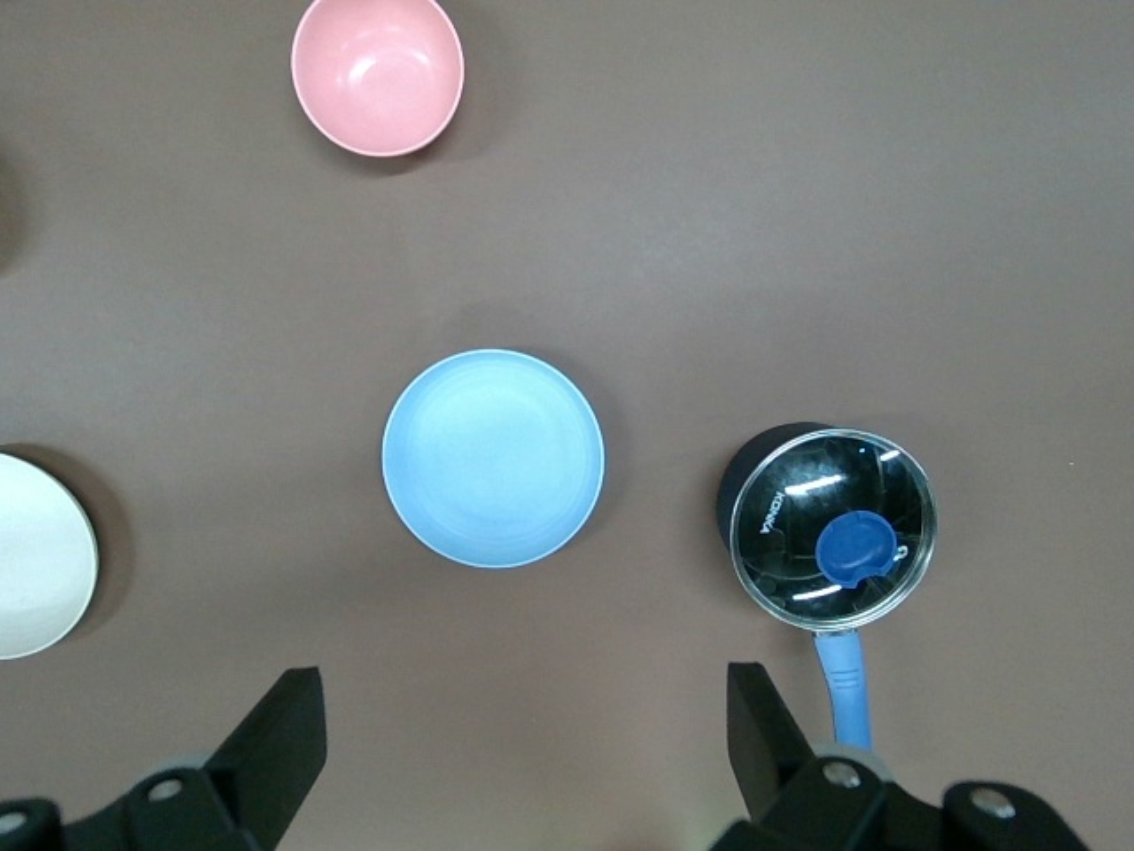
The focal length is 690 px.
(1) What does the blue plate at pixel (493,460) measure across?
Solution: 19.9 centimetres
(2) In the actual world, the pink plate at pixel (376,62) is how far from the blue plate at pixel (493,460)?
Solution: 36.0 centimetres
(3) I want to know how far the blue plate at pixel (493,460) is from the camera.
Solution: 64.0 centimetres
